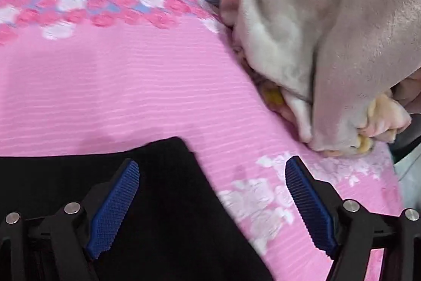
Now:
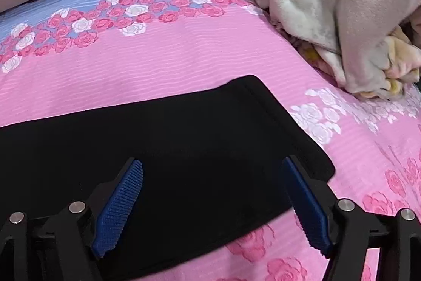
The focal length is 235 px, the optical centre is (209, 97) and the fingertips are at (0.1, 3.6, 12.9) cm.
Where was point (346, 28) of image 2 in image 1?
[328, 75]
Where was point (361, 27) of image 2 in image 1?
[348, 80]
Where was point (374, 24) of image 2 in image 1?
[367, 81]
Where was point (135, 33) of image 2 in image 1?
[58, 37]
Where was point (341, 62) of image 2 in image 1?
[310, 113]
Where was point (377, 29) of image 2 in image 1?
[370, 87]
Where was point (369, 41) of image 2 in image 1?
[356, 99]
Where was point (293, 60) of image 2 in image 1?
[250, 108]
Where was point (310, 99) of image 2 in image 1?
[262, 171]
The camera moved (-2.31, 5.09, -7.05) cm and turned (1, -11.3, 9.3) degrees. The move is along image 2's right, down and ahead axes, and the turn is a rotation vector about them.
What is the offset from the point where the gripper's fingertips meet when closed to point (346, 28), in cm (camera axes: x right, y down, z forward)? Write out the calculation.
In image 1: (328, 75)
Lens distortion: too large to triangulate
Depth by eye ~ 27.1 cm
Right of the camera ~ 18.8 cm
Down from the camera ~ -9.5 cm
From the fingertips = (right, down, depth) - fingertips = (18.8, -9.5, 27.1) - (0.1, 3.6, 12.9) = (18.7, -13.1, 14.2) cm
Between the fingers? no
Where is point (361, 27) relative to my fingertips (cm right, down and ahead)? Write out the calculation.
In image 1: (348, 80)
Lens distortion: too large to triangulate
Depth by eye ~ 24.1 cm
Right of the camera ~ 19.1 cm
Down from the camera ~ -8.9 cm
From the fingertips = (right, down, depth) - fingertips = (19.1, -8.9, 24.1) - (0.1, 3.6, 12.9) = (19.0, -12.5, 11.2) cm
Between the fingers? no
